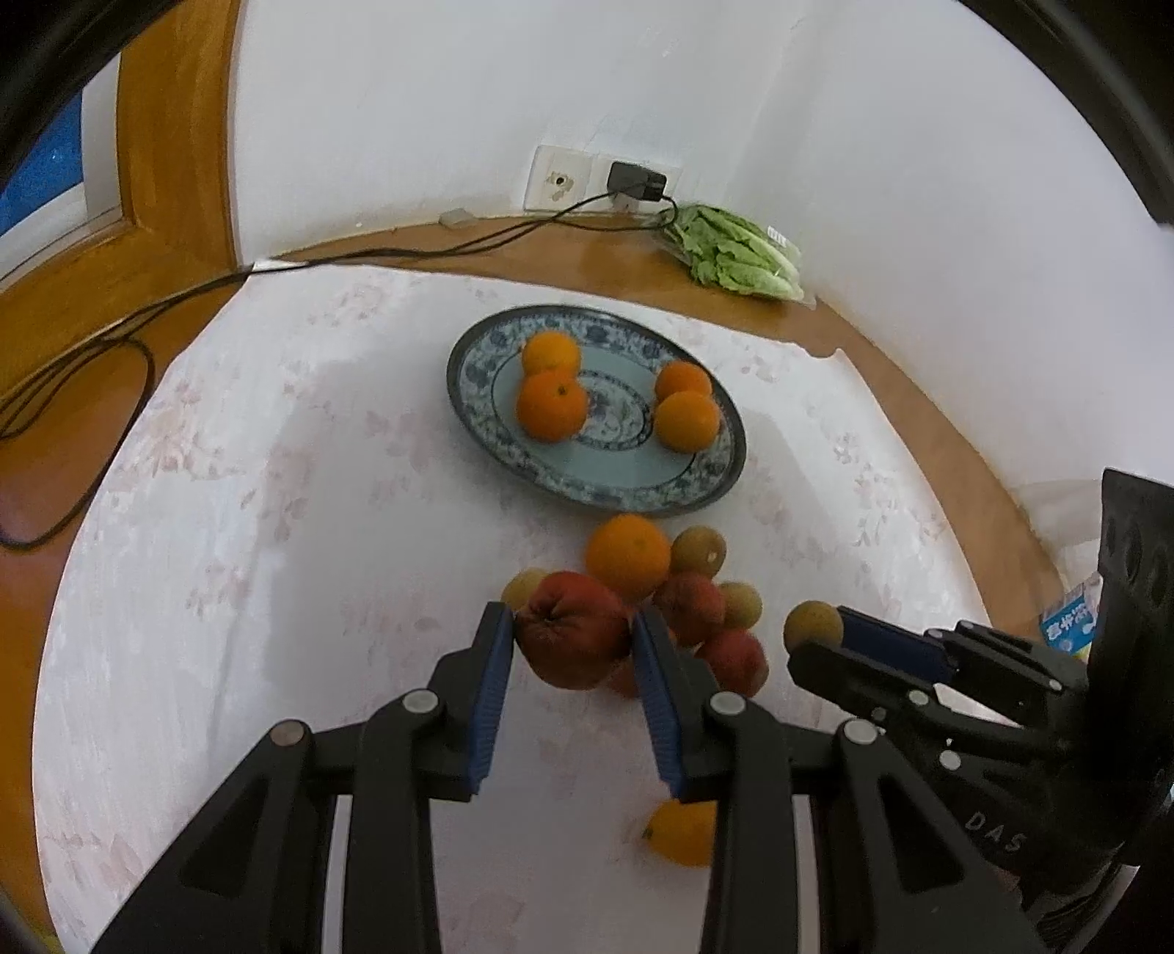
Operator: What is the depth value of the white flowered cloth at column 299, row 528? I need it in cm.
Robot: The depth is 16.9cm.
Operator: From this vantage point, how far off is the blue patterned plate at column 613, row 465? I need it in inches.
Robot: Roughly 9.1in from the viewpoint.
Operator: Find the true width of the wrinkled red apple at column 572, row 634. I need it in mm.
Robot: It's about 29mm across.
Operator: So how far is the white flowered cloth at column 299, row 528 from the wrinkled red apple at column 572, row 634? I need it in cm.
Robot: My estimate is 13.3cm.
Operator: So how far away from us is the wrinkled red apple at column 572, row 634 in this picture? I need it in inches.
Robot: That's 4.3in.
